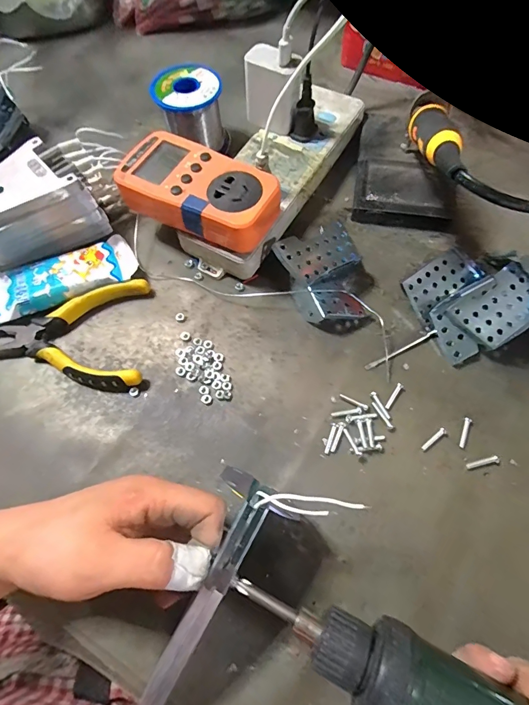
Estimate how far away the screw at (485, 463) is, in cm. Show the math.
Endpoints: (465, 466), (500, 459)
True span: about 2.5 cm
Apparent span = sqrt((500 - 465)^2 + (466 - 459)^2) = 36 px
Focal length: about 390 px
Distance from the camera = focal length * true span / apparent span = 390 * 2.5 / 36 = 27.1 cm
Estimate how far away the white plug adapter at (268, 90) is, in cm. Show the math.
Endpoints: (273, 46), (273, 133)
True span: about 7.9 cm
Apparent span = 133 - 46 = 87 px
Distance from the camera = focal length * true span / apparent span = 390 * 7.9 / 87 = 35.4 cm
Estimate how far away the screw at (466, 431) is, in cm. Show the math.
Endpoints: (469, 417), (462, 449)
True span: about 2.4 cm
Apparent span = sqrt((469 - 462)^2 + (449 - 417)^2) = 33 px
Distance from the camera = focal length * true span / apparent span = 390 * 2.4 / 33 = 28.4 cm
